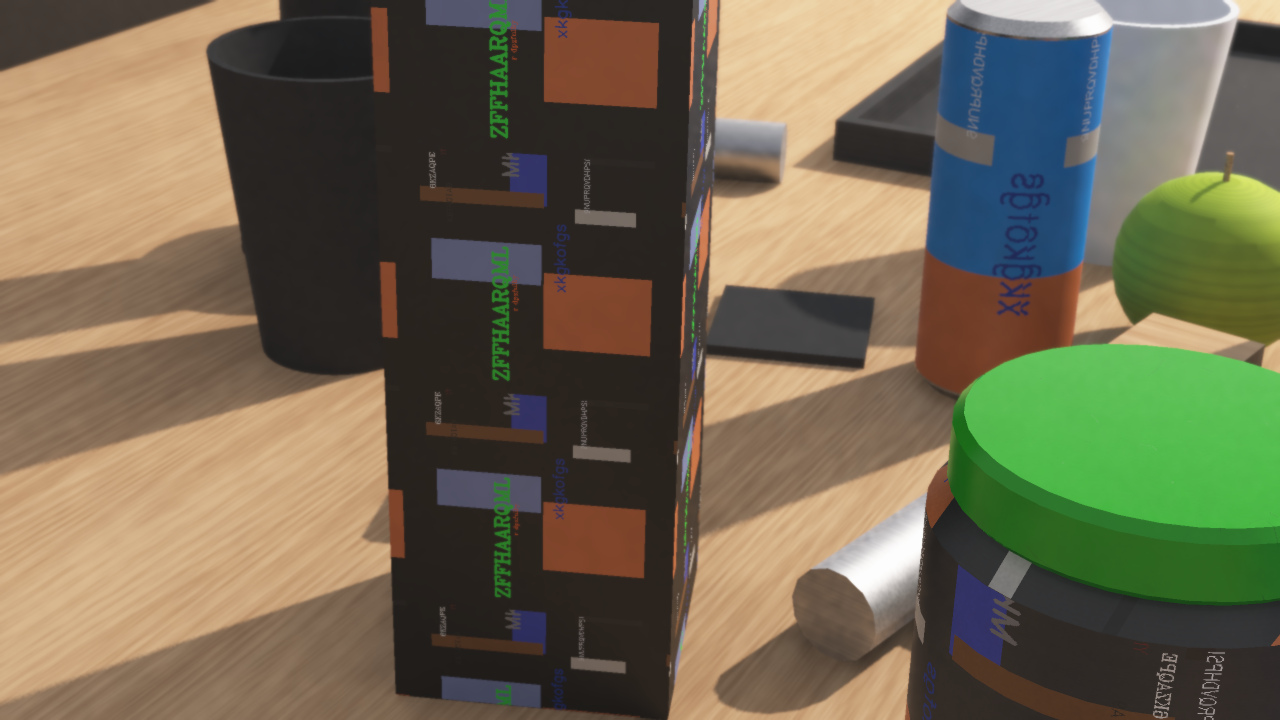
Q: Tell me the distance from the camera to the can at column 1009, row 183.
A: It's 622 millimetres away.
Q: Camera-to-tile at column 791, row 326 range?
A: I'd say 708 millimetres.
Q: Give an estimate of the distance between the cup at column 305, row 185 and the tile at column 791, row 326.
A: Approximately 187 millimetres.
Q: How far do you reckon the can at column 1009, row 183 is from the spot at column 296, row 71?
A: I'd say 253 millimetres.
